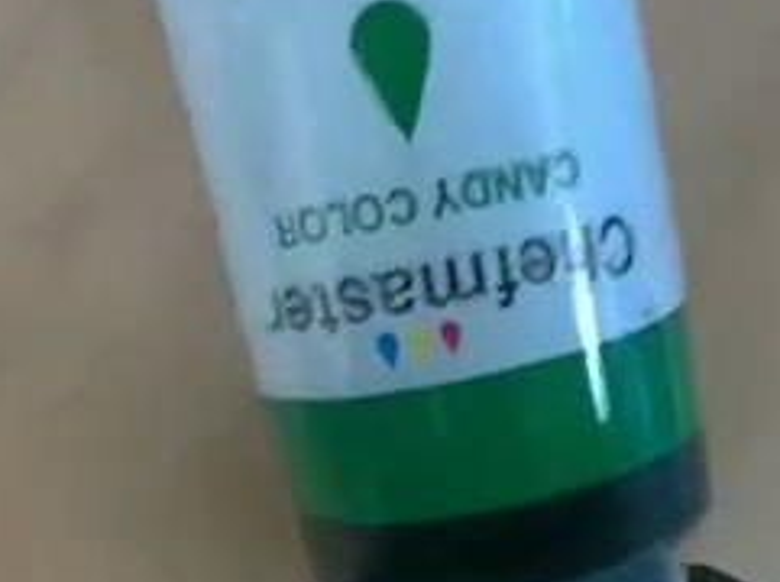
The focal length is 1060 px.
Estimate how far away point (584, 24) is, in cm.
7.0
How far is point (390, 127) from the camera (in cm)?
6.8
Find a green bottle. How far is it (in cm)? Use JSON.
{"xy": [422, 227], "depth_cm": 6.9}
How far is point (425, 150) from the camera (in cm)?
6.8
